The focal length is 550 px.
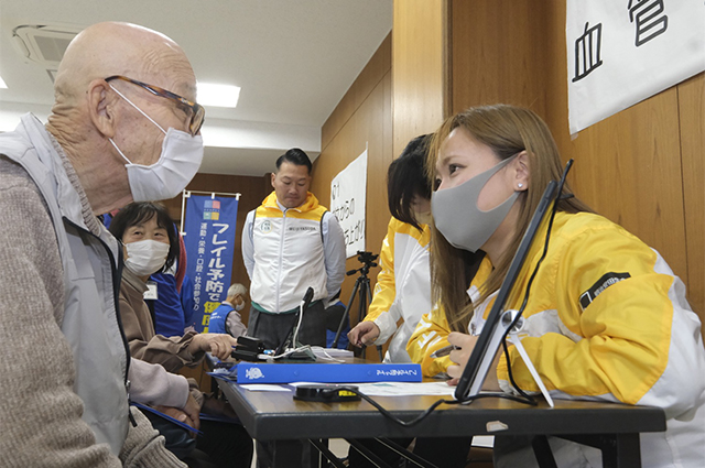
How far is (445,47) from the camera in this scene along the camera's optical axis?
89.4 inches

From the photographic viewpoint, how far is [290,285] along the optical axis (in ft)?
13.0

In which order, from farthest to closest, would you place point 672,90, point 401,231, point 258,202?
point 258,202
point 401,231
point 672,90

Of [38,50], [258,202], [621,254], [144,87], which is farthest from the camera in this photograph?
[258,202]

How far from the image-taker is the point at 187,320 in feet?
11.7

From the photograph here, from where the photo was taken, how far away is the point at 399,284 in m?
2.16

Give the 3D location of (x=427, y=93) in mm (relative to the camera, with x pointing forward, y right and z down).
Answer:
(2482, 340, -635)

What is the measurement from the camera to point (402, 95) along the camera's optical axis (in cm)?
289

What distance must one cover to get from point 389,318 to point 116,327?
145cm

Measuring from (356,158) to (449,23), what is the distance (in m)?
2.92

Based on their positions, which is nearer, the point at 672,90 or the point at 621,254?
the point at 621,254

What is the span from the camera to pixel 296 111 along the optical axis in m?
6.34

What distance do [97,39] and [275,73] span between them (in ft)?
14.5

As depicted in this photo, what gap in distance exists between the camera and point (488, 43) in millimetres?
2289

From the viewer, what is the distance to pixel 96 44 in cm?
108

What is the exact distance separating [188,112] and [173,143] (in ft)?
0.28

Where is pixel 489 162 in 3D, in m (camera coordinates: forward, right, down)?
(1.24, 0.31, -0.16)

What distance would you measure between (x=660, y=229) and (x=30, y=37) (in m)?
4.89

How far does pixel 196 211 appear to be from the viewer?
6.47 m

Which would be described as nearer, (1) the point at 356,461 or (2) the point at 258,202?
(1) the point at 356,461

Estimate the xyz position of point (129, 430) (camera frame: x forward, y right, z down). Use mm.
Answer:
(1071, -433, 381)

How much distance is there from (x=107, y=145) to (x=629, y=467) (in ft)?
3.37

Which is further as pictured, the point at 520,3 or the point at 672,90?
the point at 520,3
